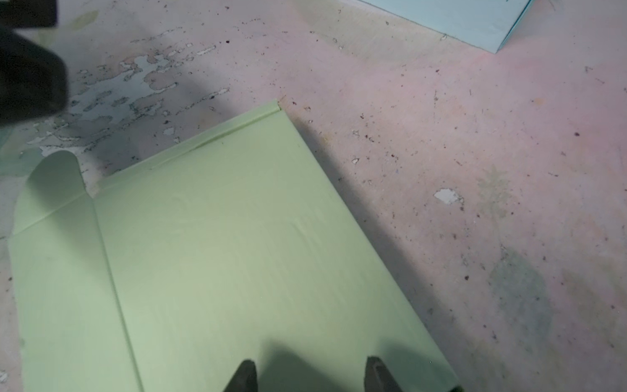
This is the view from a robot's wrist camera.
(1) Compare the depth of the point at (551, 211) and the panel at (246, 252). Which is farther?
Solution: I think the point at (551, 211).
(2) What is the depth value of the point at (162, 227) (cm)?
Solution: It's about 12.6 centimetres away.
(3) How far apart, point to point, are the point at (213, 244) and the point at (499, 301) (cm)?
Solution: It's about 15.4 centimetres.
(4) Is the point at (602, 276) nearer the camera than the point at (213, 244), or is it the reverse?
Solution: The point at (213, 244) sits closer.
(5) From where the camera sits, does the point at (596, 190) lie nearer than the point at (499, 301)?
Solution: no
